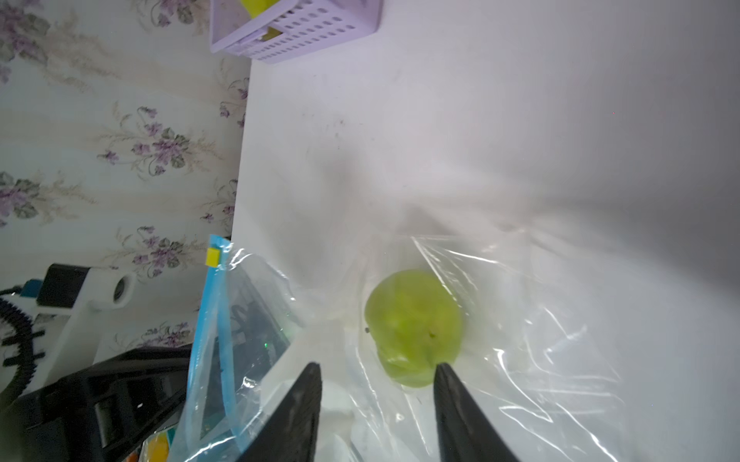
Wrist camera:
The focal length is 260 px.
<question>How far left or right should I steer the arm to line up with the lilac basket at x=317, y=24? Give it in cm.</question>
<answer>left 5.4cm</answer>
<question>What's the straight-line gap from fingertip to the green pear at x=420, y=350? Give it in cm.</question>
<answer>7.2cm</answer>
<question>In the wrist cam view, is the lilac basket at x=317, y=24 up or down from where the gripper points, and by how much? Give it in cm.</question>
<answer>up 14.0cm</answer>
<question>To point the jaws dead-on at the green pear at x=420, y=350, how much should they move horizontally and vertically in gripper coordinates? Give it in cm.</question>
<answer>right 2.9cm, then down 4.4cm</answer>
